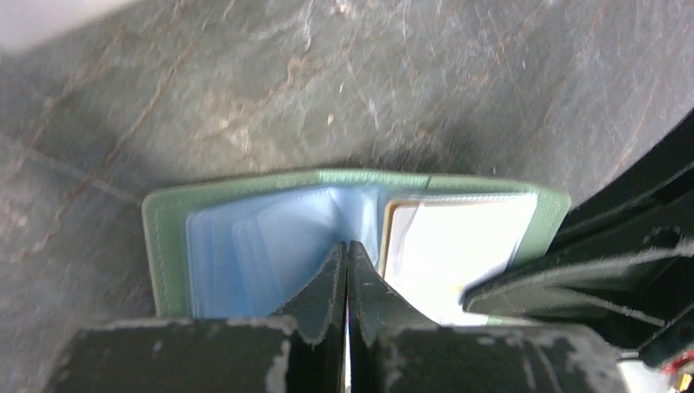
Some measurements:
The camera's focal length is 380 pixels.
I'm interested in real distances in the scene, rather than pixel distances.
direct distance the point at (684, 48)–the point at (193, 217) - 41.1 cm
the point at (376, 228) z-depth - 15.1 cm
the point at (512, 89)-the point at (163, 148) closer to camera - the point at (163, 148)
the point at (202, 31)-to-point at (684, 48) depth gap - 20.7 cm
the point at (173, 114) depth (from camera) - 11.0 cm
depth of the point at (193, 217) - 12.2 cm
